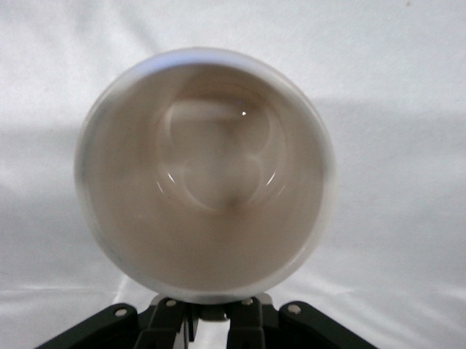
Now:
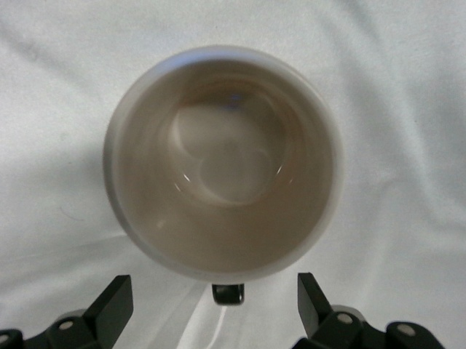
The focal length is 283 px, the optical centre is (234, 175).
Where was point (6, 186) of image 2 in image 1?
out of view
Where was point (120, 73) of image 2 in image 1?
[45, 186]
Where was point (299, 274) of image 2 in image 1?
on the gripper
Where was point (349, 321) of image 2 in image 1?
on the gripper
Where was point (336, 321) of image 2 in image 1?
on the gripper
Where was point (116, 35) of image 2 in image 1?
[45, 164]
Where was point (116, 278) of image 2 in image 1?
on the gripper
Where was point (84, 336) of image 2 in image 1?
on the gripper
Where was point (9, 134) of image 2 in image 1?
out of view
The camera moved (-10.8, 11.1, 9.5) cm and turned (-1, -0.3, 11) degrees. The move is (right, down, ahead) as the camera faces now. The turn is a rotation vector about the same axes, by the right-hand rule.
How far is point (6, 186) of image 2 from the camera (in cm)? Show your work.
Match in image 1: out of view, so can't triangulate
Depth: about 20.8 cm
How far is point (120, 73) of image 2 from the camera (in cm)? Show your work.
Match in image 1: (45, 186)
Lens distortion: small
Corrected for the turn = (45, 186) rotated by (1, 0.3, -11) degrees = (52, 217)
Shift in y = 217 - 73 = 144 px
Pixels from centre = 217 - 175 = 42 px
Depth = (focal length * move down - pixels from centre * move ahead) / shift = (283 * 11.1 - 42 * 9.5) / 144 = (3141.3 - 399) / 144 = 2742.3 / 144 = 19.0 cm
